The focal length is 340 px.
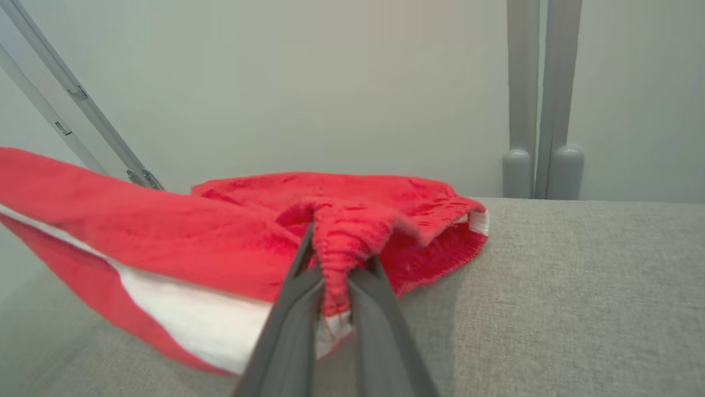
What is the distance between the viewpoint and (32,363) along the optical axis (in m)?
0.269

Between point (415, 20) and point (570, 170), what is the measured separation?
0.318m

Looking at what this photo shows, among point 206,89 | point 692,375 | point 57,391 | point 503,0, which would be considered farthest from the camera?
point 206,89

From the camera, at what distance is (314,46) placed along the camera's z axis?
527 millimetres

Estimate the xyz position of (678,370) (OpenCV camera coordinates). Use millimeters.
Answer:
(156, 83, 165)

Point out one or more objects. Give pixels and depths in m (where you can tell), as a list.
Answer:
- slanted metal bar (59,71): 0.743 m
- cushion (604,310): 0.199 m
- garment (174,228)

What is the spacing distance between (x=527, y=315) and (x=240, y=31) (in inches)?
22.59

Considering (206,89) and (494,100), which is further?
(206,89)

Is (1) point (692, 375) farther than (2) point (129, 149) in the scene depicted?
No

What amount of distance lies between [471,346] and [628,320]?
0.085 m

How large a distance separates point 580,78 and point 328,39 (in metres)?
0.345

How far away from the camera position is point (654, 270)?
214 millimetres

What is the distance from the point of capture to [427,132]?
560 millimetres

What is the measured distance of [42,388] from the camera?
244mm

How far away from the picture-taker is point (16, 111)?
2.177 ft

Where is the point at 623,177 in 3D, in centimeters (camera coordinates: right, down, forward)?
(38.8, -3.1, 50.4)

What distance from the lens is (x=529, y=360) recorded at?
184 mm

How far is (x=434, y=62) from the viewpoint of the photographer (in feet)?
1.594
